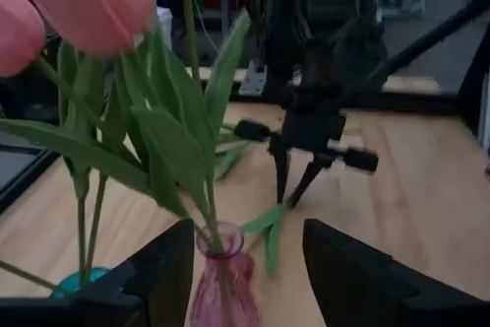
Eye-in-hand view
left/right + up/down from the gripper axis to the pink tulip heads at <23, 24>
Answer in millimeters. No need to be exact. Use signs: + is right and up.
[-85, 70]

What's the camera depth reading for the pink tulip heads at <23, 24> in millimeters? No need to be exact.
118

